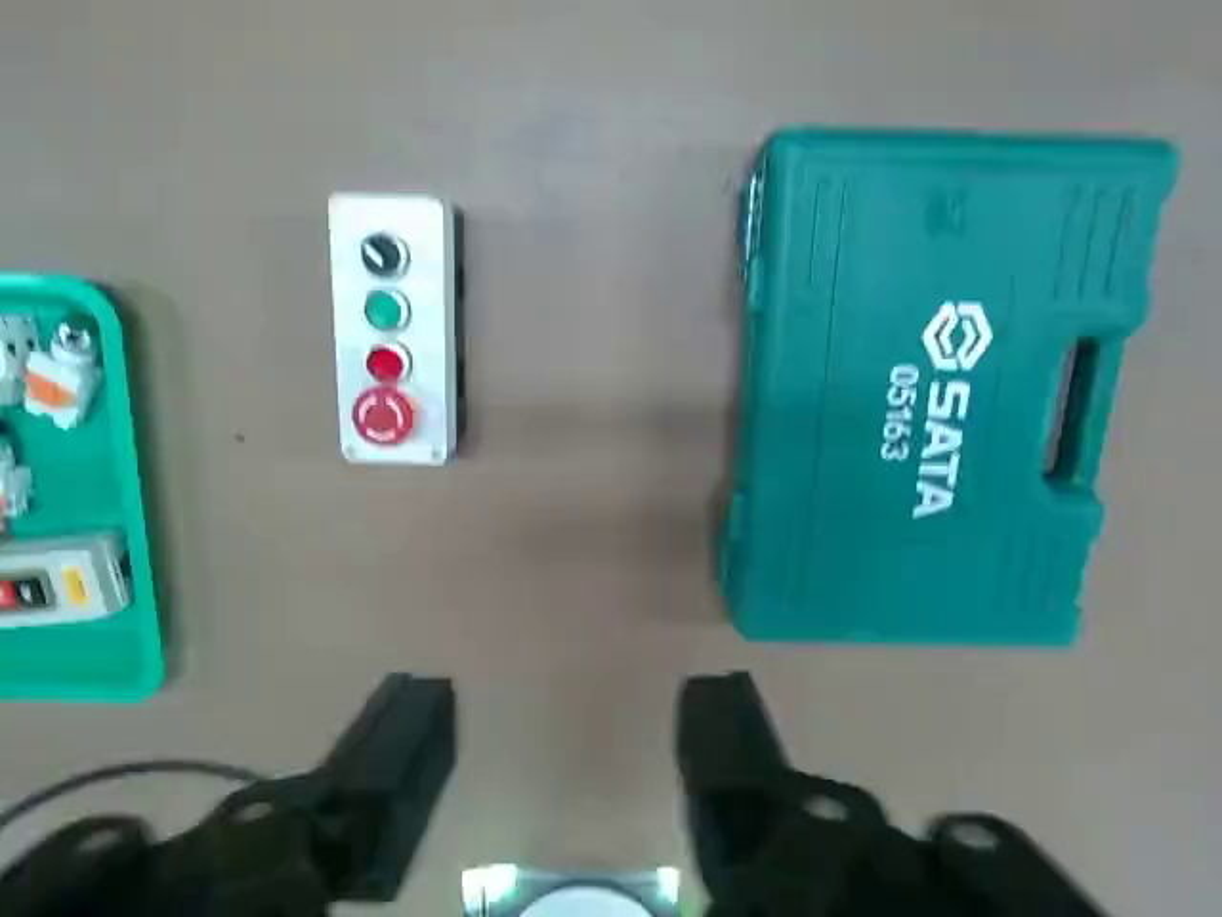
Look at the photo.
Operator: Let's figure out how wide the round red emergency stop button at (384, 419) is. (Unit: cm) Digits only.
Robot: 3.9
